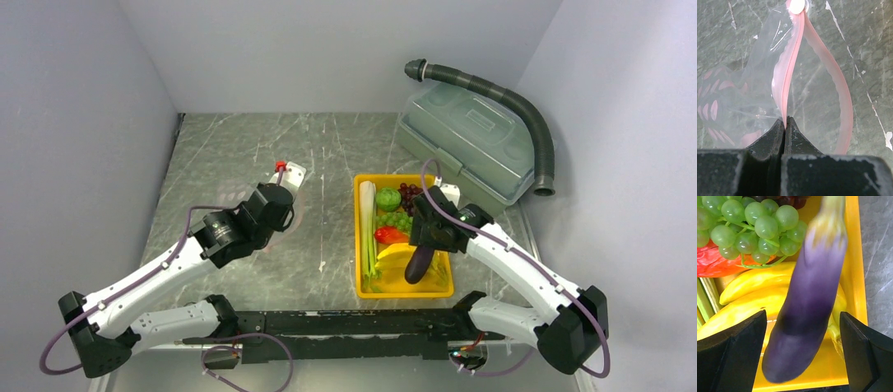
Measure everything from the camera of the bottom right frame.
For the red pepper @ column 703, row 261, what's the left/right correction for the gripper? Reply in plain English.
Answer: My estimate is 10.3 centimetres left.
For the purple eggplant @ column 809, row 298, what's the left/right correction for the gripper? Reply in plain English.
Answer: My estimate is 0.5 centimetres right.
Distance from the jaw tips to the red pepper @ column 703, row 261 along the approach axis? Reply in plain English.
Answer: It's 5.7 centimetres.
